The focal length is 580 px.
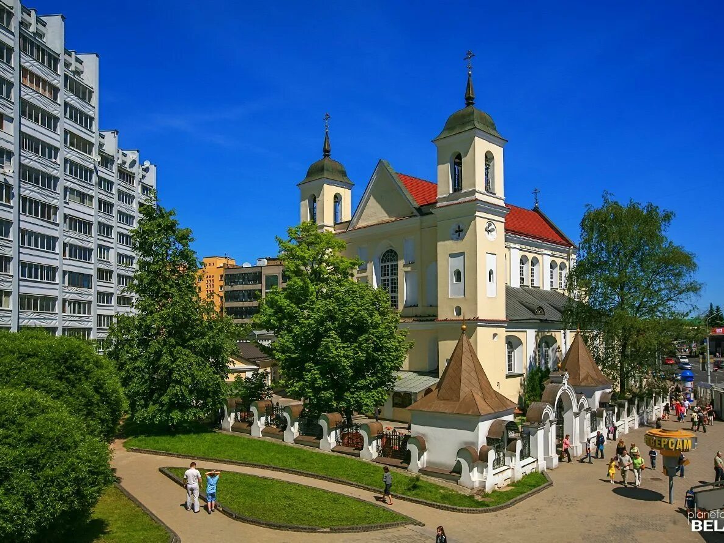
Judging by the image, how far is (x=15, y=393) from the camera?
12.9m

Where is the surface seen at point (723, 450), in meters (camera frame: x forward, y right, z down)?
(27.74, 17.49, 8.67)

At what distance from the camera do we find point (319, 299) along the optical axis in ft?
98.3

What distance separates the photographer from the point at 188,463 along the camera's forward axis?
78.9 ft

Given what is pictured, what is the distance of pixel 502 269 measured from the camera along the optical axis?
34.1 meters

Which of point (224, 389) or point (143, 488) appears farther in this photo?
point (224, 389)

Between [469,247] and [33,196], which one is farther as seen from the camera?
[33,196]

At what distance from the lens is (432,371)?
3596cm

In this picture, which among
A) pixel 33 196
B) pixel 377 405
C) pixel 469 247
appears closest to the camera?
pixel 377 405

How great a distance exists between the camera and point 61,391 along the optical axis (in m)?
15.8

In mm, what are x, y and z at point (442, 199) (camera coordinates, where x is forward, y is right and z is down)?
(34859, 4822, -4335)

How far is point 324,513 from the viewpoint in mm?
17706

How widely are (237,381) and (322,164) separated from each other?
19.1 m

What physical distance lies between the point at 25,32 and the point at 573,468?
4239cm

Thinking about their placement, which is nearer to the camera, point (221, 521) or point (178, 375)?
point (221, 521)

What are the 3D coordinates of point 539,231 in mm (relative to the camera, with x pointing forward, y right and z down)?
(50689, 15565, -3542)

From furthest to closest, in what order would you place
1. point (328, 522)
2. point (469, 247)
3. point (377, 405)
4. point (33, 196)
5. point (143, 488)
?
1. point (33, 196)
2. point (469, 247)
3. point (377, 405)
4. point (143, 488)
5. point (328, 522)

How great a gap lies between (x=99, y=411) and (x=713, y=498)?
1853cm

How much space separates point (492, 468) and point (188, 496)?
33.9 feet

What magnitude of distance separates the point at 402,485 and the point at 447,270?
52.9ft

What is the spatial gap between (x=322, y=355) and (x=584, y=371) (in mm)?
14755

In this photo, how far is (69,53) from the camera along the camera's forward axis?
4662 cm

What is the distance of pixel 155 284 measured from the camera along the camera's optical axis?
28.5 m
